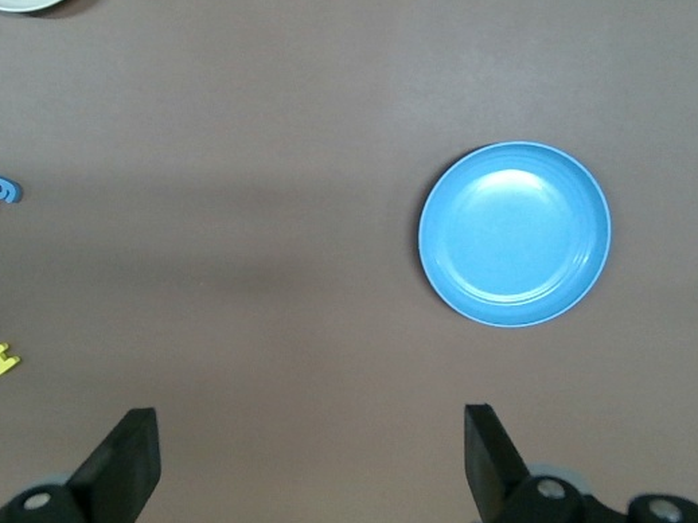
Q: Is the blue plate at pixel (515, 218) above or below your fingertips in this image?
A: Above.
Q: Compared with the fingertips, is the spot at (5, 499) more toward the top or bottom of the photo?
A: Bottom.
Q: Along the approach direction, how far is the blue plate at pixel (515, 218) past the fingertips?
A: Approx. 39.1 cm.
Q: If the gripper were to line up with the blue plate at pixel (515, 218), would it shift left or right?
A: Right.
